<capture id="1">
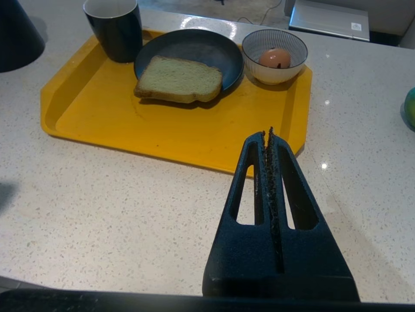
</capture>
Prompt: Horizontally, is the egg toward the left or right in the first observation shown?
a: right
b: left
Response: a

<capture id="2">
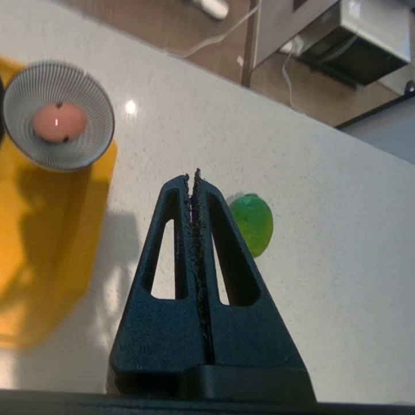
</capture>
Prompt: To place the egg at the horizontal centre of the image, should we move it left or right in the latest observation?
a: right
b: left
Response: a

